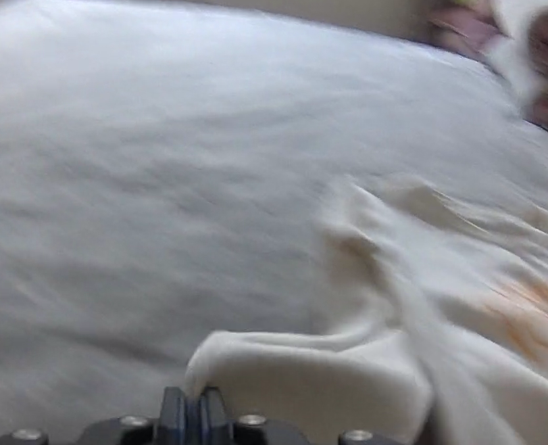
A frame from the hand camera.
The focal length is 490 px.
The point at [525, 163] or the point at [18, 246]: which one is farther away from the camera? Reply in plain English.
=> Of the point at [525, 163] and the point at [18, 246], the one farther from the camera is the point at [525, 163].
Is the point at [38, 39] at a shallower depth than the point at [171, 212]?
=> Nope
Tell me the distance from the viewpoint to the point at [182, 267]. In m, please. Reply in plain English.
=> From the viewpoint of this photo, the point at [182, 267] is 0.308 meters away.
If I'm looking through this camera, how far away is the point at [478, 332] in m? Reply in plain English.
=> In this image, the depth of the point at [478, 332] is roughly 0.306 meters.
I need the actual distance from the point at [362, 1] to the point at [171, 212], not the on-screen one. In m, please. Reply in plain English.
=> The Euclidean distance from the point at [362, 1] to the point at [171, 212] measures 2.255 meters.
